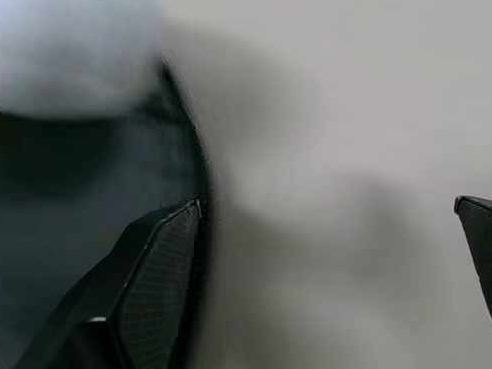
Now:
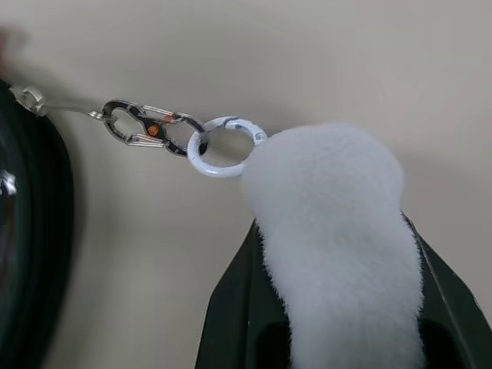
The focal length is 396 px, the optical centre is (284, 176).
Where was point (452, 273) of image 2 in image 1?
on the gripper
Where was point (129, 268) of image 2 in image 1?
[255, 243]
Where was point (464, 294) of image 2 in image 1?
on the gripper
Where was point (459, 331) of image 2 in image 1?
on the gripper
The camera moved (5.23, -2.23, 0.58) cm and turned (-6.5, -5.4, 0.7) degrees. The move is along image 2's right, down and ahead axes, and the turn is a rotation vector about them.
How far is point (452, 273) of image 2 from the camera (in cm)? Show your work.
Same point in image 1: it moves with the camera, so can't triangulate
Depth ≈ 7.0 cm
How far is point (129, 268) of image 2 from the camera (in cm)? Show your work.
Same point in image 1: (255, 243)
Lens distortion: small
Corrected for the turn = (255, 243) rotated by (6.5, 5.4, -0.7) degrees = (293, 197)
Disparity in x = 293 - 129 = 164 px
Pixels from centre = 293 - 284 = 9 px
Depth = (focal length · move right - pixels from centre · move ahead) / disparity = (396 · 5.23 - 9 · 0.58) / 164 = (2071.08 - 5.22) / 164 = 2065.86 / 164 = 12.6 cm
